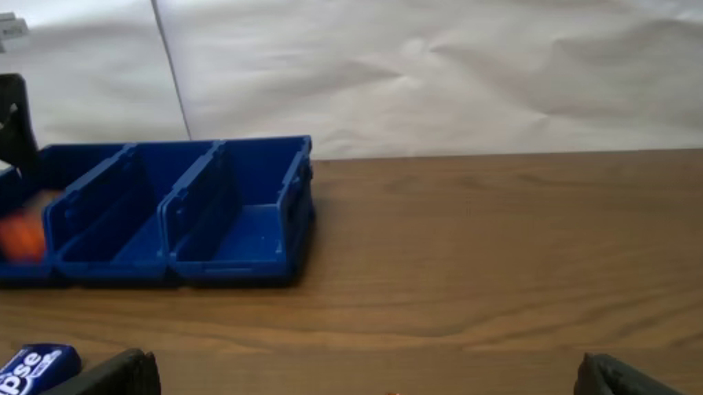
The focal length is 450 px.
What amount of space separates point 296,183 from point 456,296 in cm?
16.7

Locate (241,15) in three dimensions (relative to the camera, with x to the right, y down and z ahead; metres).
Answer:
(-0.125, -0.208, 0.531)

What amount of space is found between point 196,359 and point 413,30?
0.41 metres

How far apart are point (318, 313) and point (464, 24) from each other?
1.197 feet

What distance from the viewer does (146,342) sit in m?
0.34

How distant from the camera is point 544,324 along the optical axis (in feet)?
1.07

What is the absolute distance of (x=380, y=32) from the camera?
524 millimetres

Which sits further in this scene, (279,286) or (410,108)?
(410,108)

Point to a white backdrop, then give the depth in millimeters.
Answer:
(486, 47), 529 millimeters

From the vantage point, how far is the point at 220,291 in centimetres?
39.2

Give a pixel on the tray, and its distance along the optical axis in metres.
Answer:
(244, 226), 0.478 metres

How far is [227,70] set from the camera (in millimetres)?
563

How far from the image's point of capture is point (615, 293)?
35.1 centimetres

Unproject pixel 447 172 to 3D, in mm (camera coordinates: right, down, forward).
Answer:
(123, -31, 571)

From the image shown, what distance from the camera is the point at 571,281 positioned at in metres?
0.37

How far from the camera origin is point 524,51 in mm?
531

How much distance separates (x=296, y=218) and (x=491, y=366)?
8.04 inches

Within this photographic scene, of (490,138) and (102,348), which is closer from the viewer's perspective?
(102,348)

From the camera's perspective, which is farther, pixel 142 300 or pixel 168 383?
pixel 142 300
